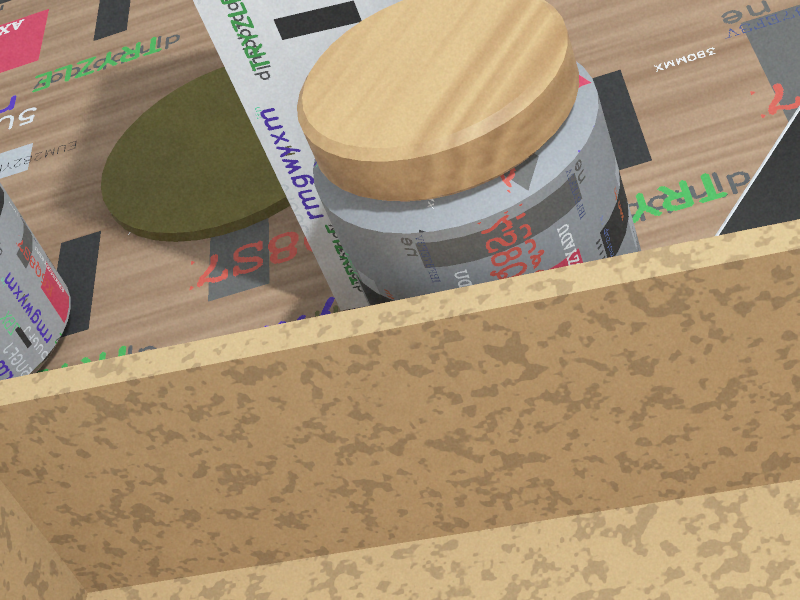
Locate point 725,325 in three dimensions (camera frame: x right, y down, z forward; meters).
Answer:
(0.069, 0.005, 0.308)

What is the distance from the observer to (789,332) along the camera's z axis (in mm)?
309

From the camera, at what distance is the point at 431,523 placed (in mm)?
359

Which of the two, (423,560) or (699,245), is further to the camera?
(423,560)

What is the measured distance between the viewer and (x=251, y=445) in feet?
1.12

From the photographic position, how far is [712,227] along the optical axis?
41.6 cm

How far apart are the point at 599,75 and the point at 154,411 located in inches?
8.60

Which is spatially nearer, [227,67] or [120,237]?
[227,67]

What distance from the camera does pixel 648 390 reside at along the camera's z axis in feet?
1.06

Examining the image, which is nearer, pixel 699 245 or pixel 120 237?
pixel 699 245

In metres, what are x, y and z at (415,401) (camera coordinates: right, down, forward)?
(0.003, 0.023, 0.329)

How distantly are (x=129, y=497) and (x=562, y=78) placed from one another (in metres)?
0.15

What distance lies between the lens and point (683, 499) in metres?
0.35

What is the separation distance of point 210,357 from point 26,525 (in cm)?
7.6

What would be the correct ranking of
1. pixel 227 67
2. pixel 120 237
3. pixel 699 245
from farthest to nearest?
1. pixel 120 237
2. pixel 227 67
3. pixel 699 245

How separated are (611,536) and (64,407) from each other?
0.431 feet

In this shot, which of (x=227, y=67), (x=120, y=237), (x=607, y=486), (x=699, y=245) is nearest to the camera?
(x=699, y=245)

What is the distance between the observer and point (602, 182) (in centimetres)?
32.8

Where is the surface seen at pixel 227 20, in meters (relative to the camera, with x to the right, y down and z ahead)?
(-0.044, -0.071, 0.371)

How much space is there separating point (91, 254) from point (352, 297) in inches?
4.55

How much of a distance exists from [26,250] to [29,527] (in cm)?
11.7

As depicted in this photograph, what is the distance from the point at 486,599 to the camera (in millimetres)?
345

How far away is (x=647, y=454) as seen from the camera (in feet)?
1.11
